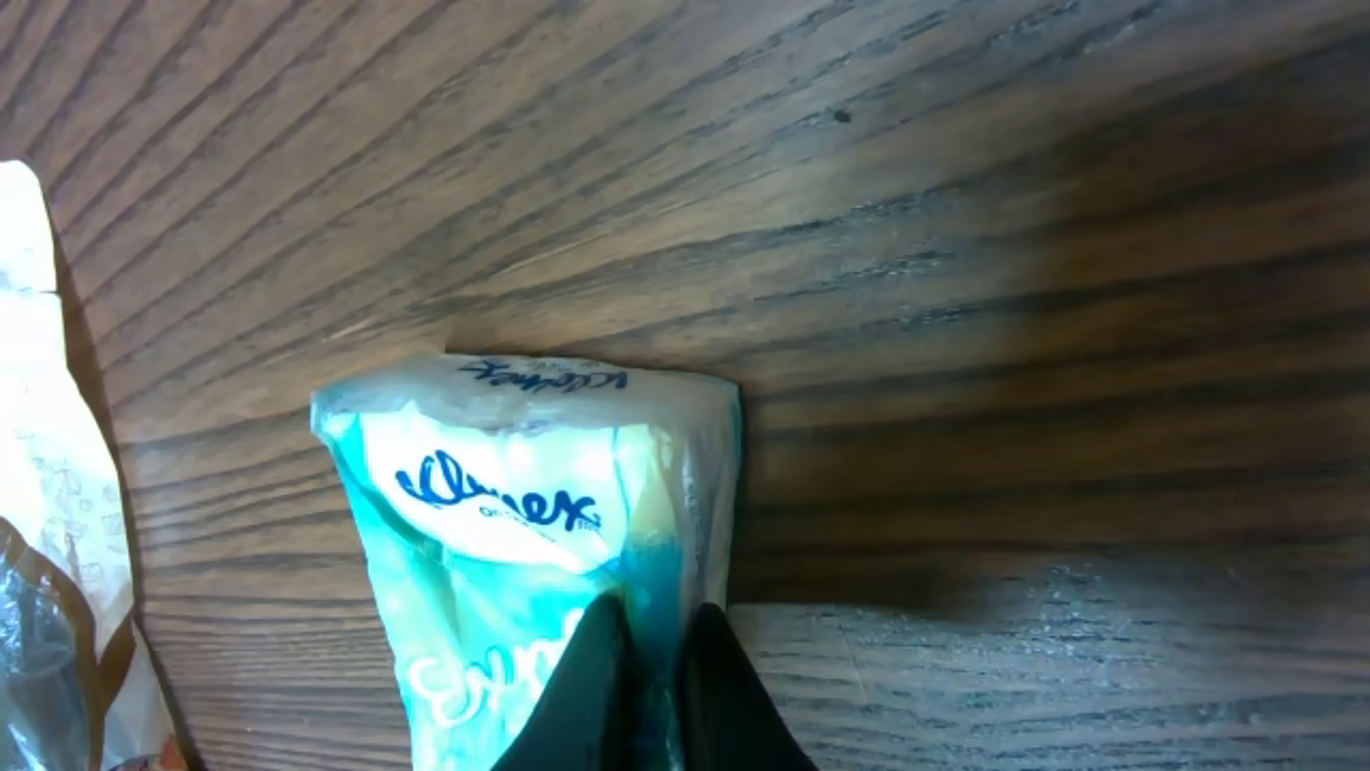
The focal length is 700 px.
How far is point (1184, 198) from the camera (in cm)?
6.7
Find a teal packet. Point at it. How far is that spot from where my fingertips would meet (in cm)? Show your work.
Where the fingertips would meet: at (677, 636), depth ~ 9.5 cm
Teal packet: at (540, 470), depth ~ 8.1 cm
Ahead = object depth - fingertip depth = 8.1 - 9.5 = -1.4 cm
Right of the fingertips ~ -1.6 cm
Down from the fingertips ~ -2.4 cm
Distance = sqrt(ahead**2 + right**2 + down**2) = sqrt((-1.4)**2 + (-1.6)**2 + (-2.4)**2) = 3.2 cm
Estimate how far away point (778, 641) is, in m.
0.103
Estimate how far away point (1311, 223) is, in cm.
6.4
